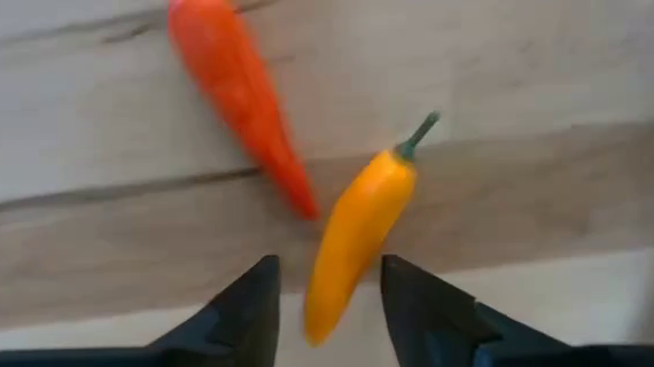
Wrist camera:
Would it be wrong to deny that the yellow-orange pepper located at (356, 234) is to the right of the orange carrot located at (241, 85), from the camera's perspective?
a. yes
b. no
a.
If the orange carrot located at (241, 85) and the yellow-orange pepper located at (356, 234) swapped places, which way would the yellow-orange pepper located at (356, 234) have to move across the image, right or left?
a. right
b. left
b.
